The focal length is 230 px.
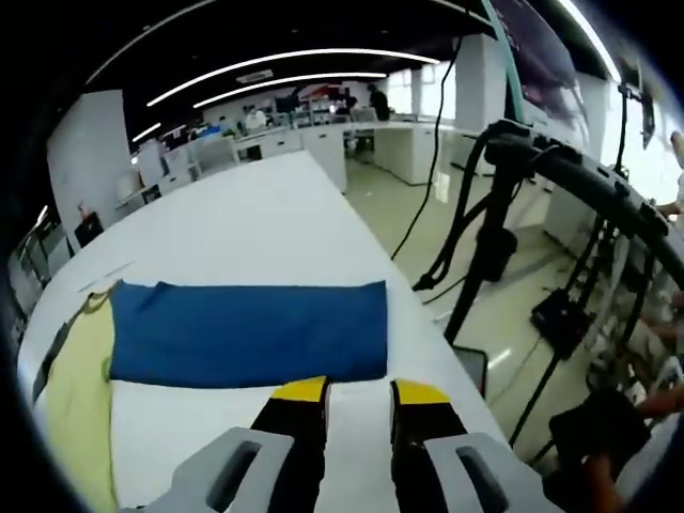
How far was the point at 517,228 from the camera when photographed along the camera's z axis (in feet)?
5.654

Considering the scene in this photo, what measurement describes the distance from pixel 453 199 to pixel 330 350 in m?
2.480

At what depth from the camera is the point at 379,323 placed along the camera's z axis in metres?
0.179

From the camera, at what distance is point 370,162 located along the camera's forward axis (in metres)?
3.195

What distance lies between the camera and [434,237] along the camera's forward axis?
5.532 feet

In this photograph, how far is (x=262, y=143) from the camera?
1.780 meters

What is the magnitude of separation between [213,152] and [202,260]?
2091mm

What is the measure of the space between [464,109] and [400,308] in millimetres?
3859

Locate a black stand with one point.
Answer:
(485, 236)

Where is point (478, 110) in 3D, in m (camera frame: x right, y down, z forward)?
(1.865, -2.464, 2.374)

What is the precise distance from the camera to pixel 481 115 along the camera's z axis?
2407 mm

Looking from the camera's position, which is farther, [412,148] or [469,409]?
[412,148]

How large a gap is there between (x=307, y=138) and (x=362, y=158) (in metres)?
1.760

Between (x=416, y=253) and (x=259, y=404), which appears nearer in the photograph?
(x=259, y=404)

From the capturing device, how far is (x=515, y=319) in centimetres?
104.8

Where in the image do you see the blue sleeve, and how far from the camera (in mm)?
(247, 331), 177 mm

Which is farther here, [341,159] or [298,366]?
[341,159]

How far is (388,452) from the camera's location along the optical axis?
109mm

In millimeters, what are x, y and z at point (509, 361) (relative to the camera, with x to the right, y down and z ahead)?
(767, 435, 874)
